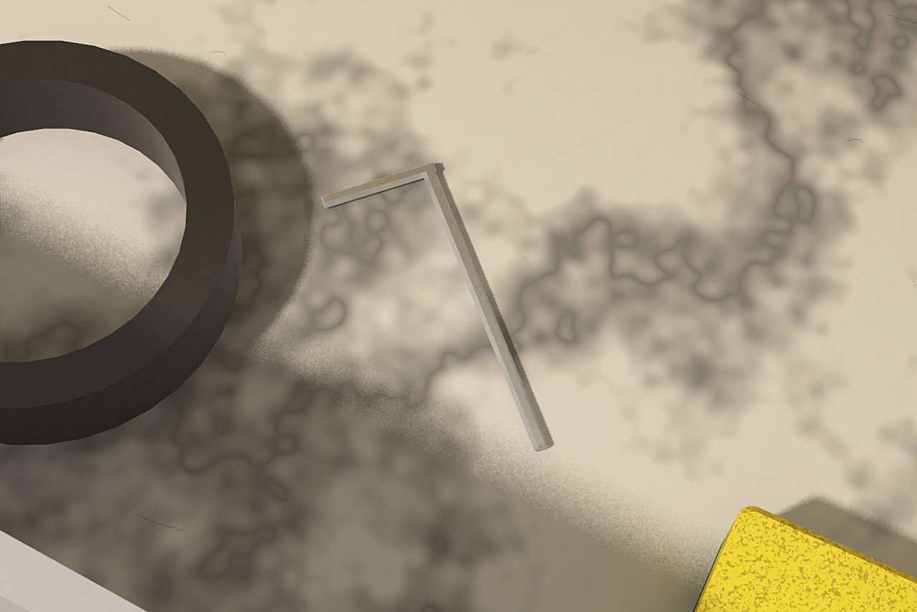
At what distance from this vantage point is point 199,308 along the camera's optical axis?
41.2cm

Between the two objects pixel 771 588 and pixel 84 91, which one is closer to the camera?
pixel 771 588

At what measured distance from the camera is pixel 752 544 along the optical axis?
39.0 cm

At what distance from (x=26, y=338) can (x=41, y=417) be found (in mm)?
34

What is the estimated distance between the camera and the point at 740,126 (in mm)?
465

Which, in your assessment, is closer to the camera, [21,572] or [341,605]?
[21,572]

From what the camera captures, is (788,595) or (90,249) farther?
(90,249)

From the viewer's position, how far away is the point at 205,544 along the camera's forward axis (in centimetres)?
41.4

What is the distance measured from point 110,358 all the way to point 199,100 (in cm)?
8.8

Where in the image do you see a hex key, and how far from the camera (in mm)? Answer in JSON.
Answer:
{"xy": [468, 276], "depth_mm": 441}

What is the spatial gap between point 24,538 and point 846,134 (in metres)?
0.23

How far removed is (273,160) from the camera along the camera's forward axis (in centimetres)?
45.7

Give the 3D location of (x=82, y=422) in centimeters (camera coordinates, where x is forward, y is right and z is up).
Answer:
(41.5, -8.8, -2.7)

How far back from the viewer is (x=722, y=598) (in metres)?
0.39

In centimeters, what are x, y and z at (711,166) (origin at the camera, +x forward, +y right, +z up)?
(46.0, 6.6, 3.6)

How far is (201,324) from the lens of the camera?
0.42 m

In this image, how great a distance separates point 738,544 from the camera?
1.280 ft

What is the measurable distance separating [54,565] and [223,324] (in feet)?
0.50
